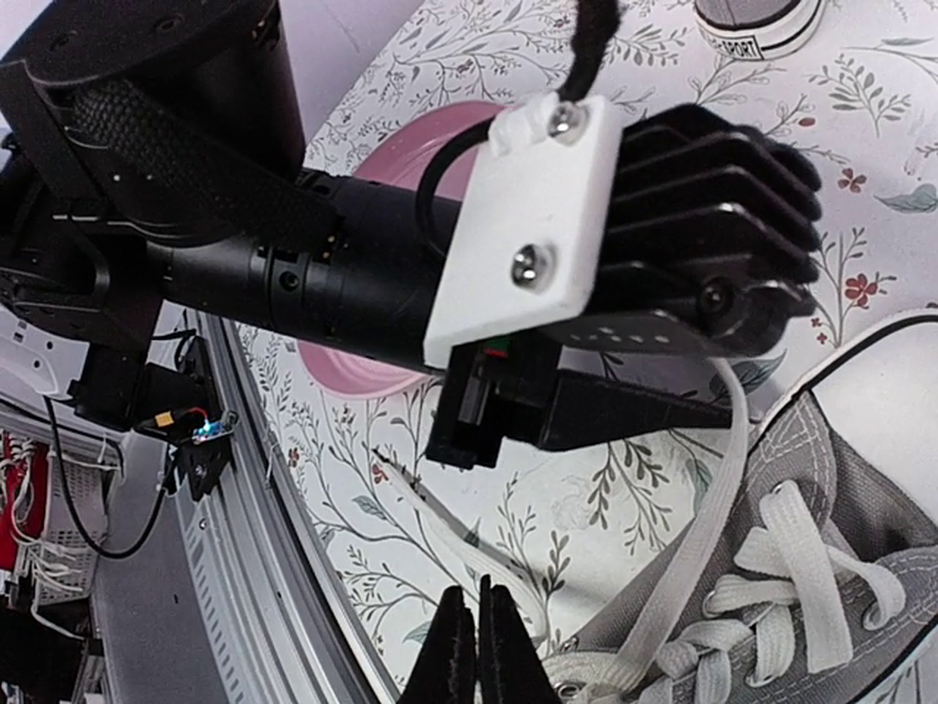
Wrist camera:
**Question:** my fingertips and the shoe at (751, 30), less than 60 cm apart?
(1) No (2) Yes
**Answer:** (2)

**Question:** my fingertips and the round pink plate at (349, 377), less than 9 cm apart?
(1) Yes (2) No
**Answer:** (2)

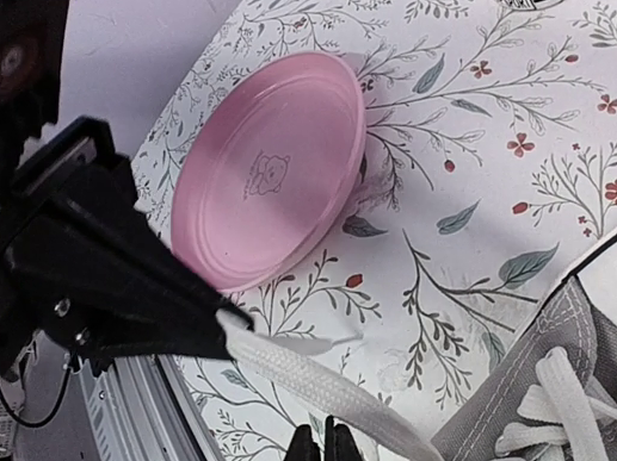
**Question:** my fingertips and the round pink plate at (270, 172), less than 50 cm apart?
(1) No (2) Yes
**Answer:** (2)

